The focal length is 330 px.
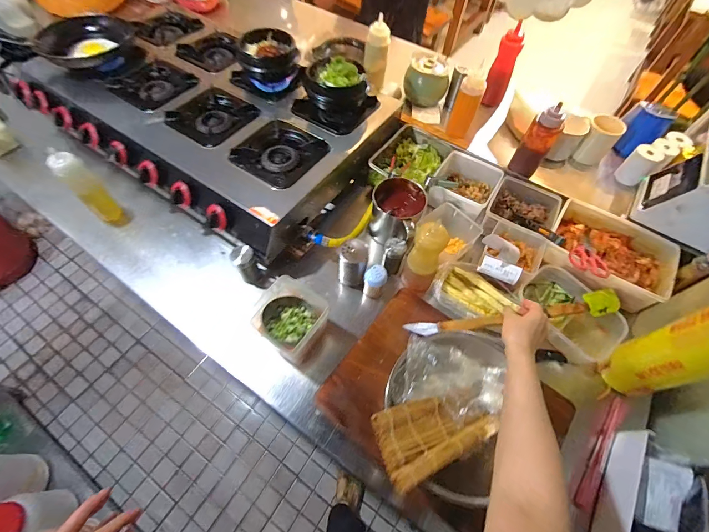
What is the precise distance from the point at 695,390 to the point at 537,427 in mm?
473

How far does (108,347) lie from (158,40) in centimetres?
122.7

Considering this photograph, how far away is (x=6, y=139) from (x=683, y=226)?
67.06 inches

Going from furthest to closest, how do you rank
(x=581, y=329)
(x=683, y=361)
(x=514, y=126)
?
(x=514, y=126) > (x=581, y=329) > (x=683, y=361)

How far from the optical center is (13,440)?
3.665 feet

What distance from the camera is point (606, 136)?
2.697 ft

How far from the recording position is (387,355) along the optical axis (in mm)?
656

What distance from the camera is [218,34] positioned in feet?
3.29

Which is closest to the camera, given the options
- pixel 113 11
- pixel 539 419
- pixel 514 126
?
pixel 539 419

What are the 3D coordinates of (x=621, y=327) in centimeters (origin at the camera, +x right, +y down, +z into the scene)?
(55.4, 12.8, 68.9)

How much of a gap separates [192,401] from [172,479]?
0.27m

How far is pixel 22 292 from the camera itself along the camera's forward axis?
1558 millimetres

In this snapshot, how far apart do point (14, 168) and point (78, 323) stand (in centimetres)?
80.4

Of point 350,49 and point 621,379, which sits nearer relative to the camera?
point 621,379

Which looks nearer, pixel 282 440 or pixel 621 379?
pixel 621 379

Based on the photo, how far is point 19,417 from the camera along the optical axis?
1193 mm

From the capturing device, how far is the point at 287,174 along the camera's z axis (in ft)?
2.49

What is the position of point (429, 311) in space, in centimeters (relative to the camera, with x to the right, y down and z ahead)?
(17.4, 10.6, 77.1)

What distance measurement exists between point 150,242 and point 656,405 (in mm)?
1149

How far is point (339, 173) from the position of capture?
2.558ft

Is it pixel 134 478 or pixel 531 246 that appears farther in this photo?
pixel 134 478

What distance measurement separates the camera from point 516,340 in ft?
1.58

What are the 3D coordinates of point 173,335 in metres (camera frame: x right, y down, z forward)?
(-0.794, 0.303, 1.457)
